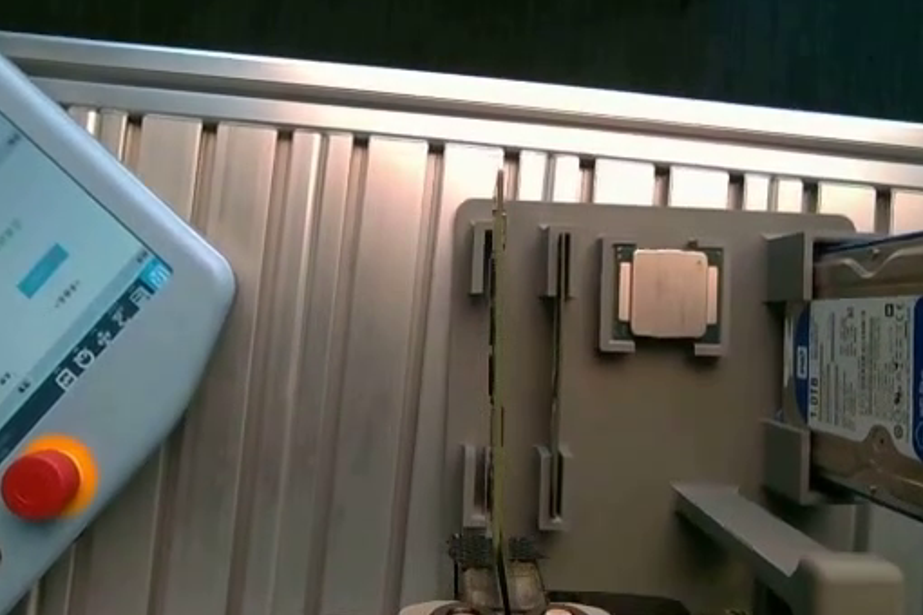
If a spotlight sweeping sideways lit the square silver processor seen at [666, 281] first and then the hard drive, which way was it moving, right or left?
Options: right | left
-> right
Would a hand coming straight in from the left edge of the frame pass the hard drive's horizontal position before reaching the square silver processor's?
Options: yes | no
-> no
